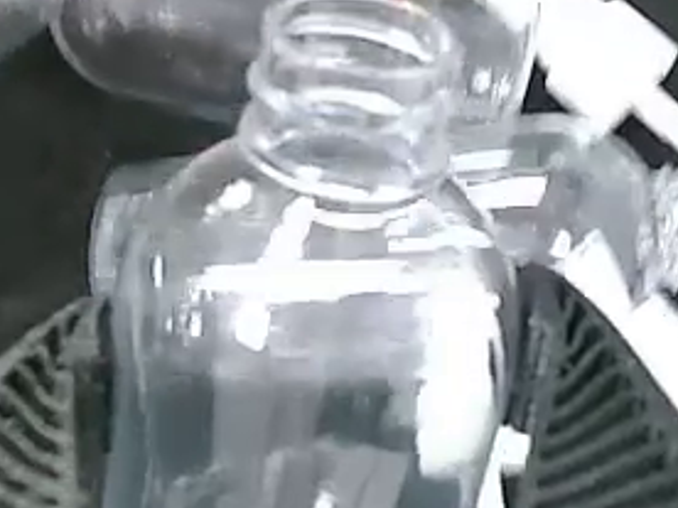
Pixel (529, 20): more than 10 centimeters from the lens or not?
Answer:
yes
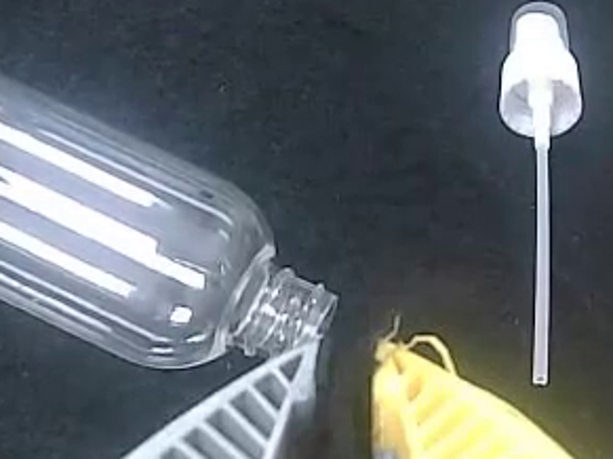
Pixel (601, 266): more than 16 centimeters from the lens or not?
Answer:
yes
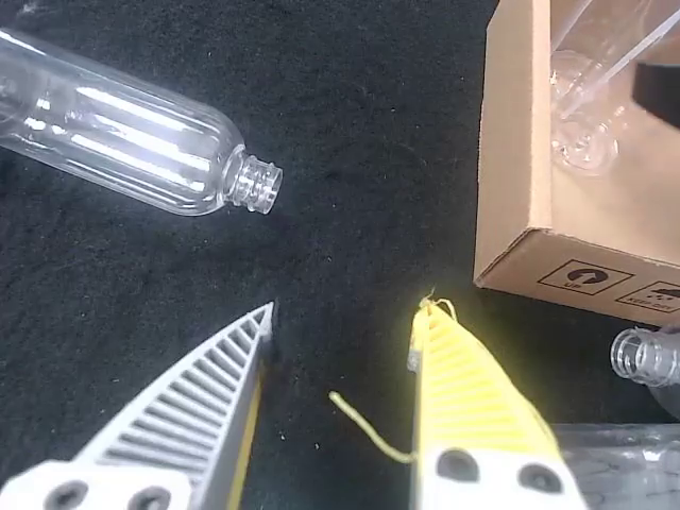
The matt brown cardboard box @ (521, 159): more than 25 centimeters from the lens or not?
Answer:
no
